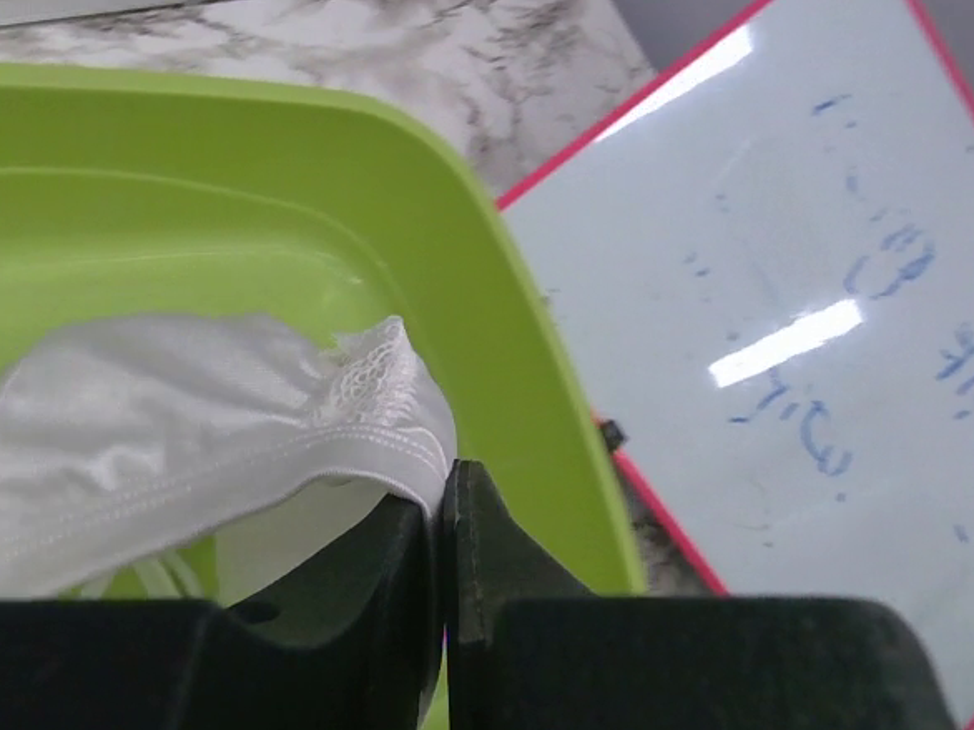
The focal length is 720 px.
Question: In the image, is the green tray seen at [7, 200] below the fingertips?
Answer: No

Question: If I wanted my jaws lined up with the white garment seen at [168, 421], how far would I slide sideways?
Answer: Left: 7.4 cm

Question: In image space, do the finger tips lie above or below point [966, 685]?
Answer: Above

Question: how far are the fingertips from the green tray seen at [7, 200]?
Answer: 20.6 cm

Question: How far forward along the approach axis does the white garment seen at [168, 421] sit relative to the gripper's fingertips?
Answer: 3.4 cm

